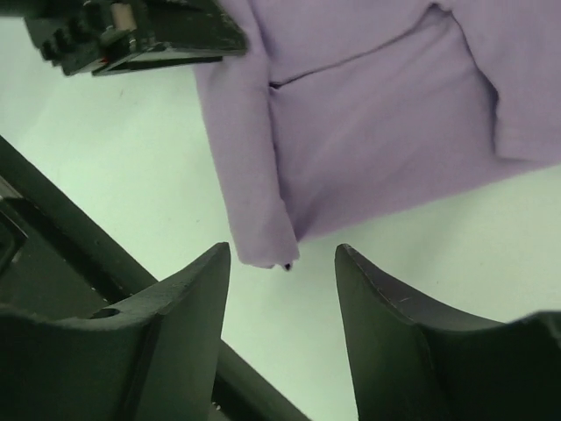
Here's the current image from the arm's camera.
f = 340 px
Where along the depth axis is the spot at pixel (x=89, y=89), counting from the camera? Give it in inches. approximately 11in
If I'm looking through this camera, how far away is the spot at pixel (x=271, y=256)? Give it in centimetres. approximately 24cm
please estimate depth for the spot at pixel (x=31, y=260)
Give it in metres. approximately 0.29m
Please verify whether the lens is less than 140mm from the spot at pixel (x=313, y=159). no
